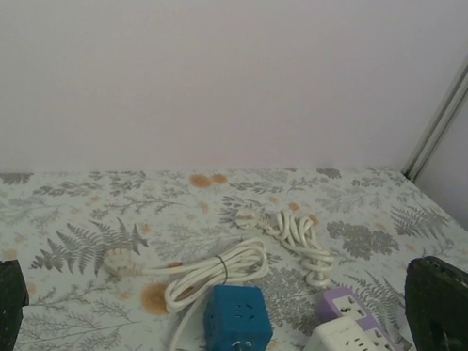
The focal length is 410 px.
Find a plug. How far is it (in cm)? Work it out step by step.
Location: (236, 324)
Opposite edges: (203, 323), (269, 323)
Apparent span = 269 - 203 = 66 px
Physical span ≈ 7.5 cm
Distance from the camera = focal length * physical span / apparent span = 410 * 7.5 / 66 = 46.6 cm
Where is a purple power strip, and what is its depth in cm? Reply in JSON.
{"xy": [339, 295], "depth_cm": 53.2}
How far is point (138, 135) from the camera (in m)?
0.679
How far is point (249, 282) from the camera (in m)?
0.559
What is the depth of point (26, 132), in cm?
61.2
